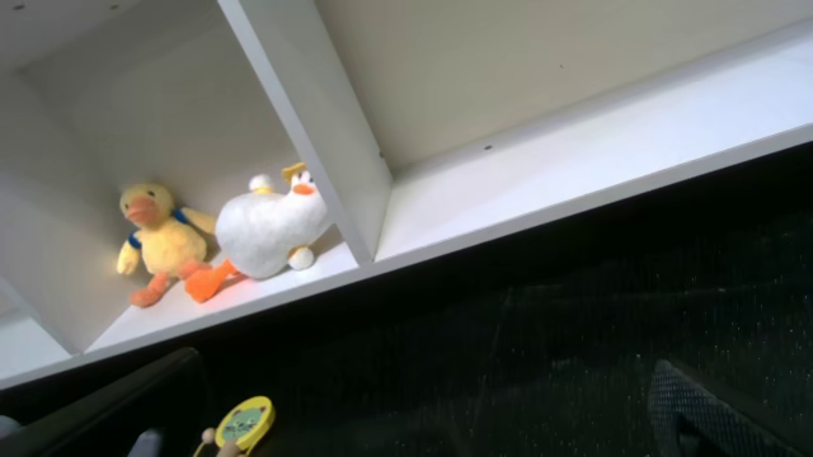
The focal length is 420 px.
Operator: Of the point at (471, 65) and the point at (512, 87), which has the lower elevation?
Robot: the point at (512, 87)
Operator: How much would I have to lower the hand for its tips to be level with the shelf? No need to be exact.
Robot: about 81 mm
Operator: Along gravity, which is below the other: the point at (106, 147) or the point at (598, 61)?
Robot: the point at (598, 61)
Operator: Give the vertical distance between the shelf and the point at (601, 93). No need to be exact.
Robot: about 0 mm
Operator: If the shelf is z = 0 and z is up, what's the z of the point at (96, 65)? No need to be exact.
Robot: about 228 mm
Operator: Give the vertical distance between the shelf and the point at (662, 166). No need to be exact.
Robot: about 0 mm
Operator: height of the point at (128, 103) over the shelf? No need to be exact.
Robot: about 186 mm
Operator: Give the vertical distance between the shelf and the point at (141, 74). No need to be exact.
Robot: about 203 mm
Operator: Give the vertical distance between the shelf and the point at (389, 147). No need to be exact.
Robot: about 30 mm
